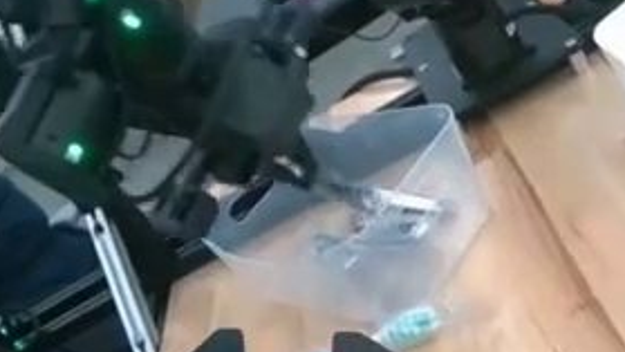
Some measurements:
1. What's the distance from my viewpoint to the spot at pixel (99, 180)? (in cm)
The camera is 41.3 centimetres from the spot at pixel (99, 180).
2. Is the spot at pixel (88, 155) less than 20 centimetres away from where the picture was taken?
No
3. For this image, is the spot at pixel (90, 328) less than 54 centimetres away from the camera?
No
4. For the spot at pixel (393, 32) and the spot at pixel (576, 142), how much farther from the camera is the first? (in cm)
My estimate is 36.1 centimetres.
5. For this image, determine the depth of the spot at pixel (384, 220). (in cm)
I'd estimate 46.5 centimetres.
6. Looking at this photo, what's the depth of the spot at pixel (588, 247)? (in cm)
The depth is 44.9 centimetres.
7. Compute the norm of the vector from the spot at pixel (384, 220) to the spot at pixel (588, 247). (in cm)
That's roughly 12.0 centimetres.
